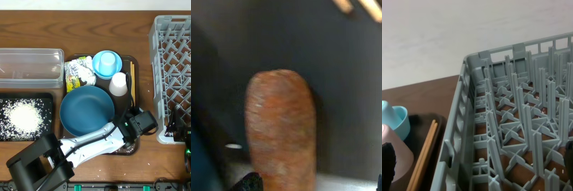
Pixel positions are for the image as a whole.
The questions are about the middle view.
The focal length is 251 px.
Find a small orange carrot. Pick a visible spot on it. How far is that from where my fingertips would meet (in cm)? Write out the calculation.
Where the fingertips would meet: at (315, 186), depth ≈ 9.5 cm
Small orange carrot: at (280, 135), depth ≈ 9.2 cm
Ahead = object depth - fingertip depth = 9.2 - 9.5 = -0.3 cm
Right of the fingertips ≈ -1.3 cm
Down from the fingertips ≈ -2.0 cm
Distance = sqrt(ahead^2 + right^2 + down^2) = sqrt((-0.3)^2 + (-1.3)^2 + (-2.0)^2) = 2.4 cm
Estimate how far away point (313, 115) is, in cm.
10.3
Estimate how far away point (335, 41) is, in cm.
10.8
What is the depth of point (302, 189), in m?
0.102
